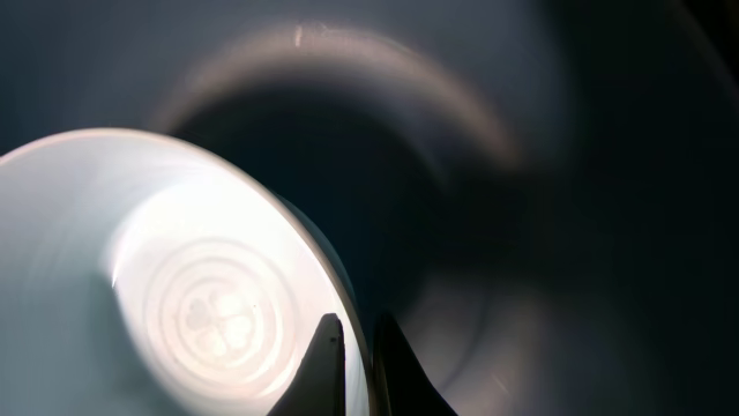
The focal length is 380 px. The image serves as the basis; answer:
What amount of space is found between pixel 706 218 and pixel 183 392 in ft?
0.574

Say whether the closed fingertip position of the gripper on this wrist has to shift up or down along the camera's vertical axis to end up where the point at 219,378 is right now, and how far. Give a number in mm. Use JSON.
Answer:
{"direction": "down", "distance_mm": 25}

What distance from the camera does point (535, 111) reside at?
11.0 centimetres

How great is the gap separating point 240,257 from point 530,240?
9.3 centimetres

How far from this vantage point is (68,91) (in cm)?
13.5

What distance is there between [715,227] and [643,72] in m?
0.048

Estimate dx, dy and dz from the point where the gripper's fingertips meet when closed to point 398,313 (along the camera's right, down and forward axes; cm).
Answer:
(1.1, 0.0, 2.8)

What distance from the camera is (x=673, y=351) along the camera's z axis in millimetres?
109

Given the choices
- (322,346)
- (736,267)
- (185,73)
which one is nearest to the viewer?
(322,346)

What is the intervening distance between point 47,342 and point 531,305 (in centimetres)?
15.4

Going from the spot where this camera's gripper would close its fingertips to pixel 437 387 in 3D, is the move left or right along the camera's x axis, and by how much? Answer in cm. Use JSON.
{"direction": "right", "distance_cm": 2.4}

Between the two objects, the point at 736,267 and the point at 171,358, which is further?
the point at 171,358

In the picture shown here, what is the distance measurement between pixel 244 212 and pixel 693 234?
0.134 metres

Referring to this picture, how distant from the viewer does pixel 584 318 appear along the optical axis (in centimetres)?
11.3

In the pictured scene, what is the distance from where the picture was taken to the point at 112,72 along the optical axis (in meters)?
0.131

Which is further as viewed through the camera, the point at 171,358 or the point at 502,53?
the point at 171,358

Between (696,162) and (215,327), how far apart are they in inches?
6.12

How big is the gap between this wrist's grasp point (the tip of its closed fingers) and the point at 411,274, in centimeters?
3.2

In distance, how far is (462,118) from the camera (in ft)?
0.372

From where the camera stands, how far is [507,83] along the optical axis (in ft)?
0.362

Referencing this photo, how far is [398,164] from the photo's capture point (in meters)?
0.118

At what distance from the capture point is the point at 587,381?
115 millimetres

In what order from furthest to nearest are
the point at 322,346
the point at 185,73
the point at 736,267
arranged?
the point at 185,73, the point at 736,267, the point at 322,346

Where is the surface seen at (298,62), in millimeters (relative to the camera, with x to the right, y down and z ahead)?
(-22, -46, 119)

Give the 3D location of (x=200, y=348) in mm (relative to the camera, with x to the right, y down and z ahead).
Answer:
(-58, 50, 130)

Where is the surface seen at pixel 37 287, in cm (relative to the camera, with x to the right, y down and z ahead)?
(-10.4, 2.5, 11.7)
